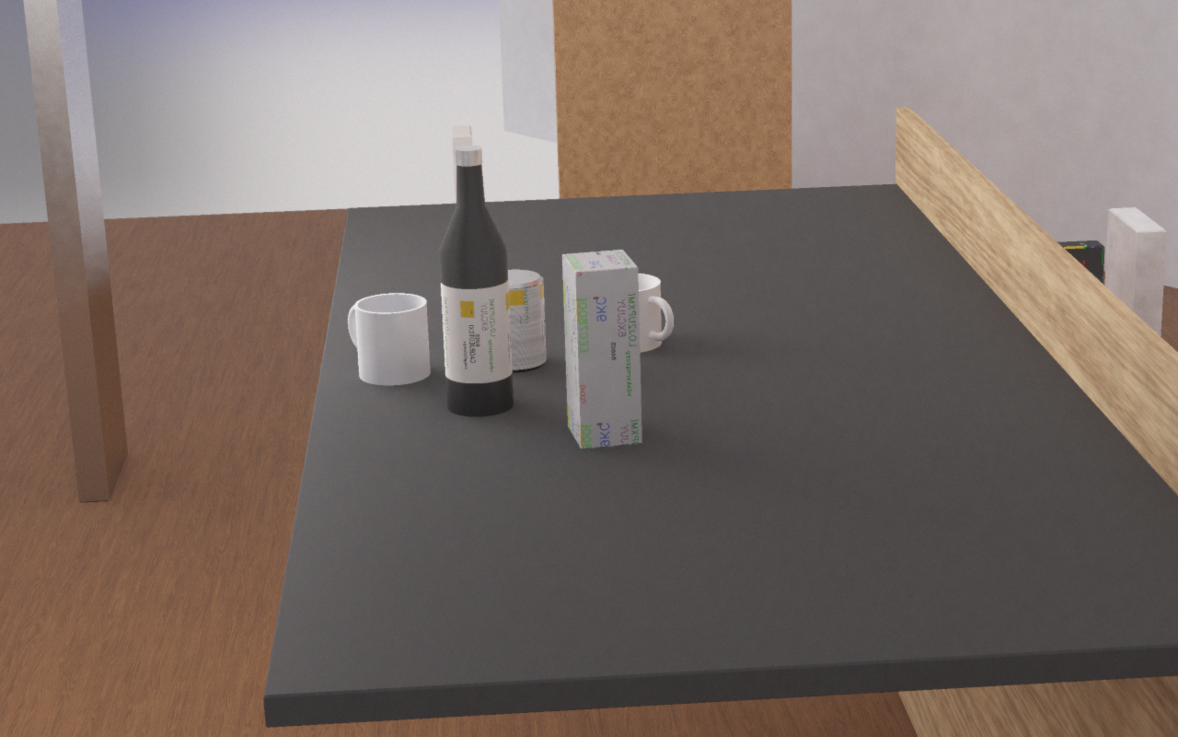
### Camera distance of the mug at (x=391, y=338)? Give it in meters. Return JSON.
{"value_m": 2.50}

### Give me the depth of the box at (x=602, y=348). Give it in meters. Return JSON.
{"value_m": 2.26}

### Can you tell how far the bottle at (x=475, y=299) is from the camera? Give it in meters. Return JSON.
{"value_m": 2.36}

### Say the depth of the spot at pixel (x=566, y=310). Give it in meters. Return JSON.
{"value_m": 2.30}

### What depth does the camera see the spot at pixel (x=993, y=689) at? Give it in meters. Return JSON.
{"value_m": 2.92}

